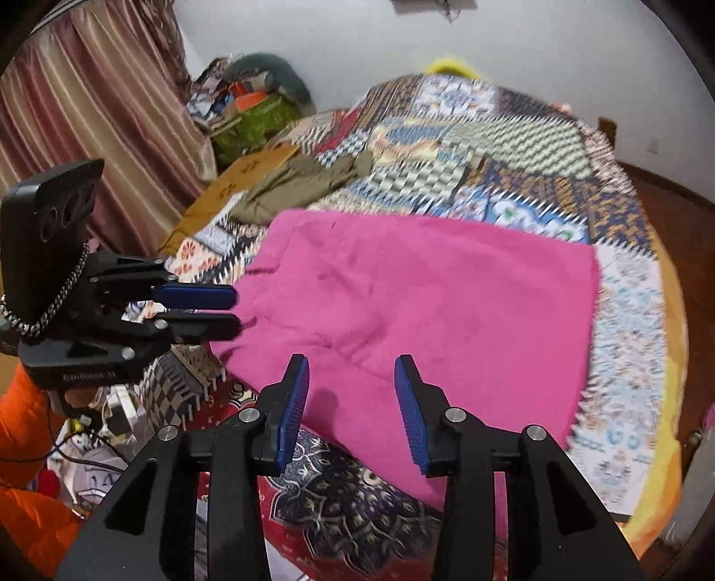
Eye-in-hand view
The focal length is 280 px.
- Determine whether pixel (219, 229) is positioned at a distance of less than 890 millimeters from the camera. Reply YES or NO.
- YES
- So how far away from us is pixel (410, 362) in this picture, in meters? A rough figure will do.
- approx. 0.11 meters
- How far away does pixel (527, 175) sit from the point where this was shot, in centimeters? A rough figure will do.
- approx. 32 centimeters
